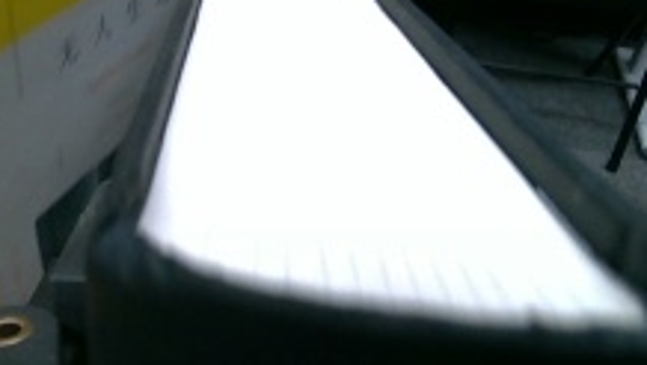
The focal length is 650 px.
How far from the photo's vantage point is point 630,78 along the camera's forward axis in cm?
174.2

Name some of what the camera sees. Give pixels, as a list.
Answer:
- black hardback (372, 170)

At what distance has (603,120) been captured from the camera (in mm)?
1715

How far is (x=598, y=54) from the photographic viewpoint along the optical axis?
76.79 inches

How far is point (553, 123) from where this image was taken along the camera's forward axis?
169.0 centimetres
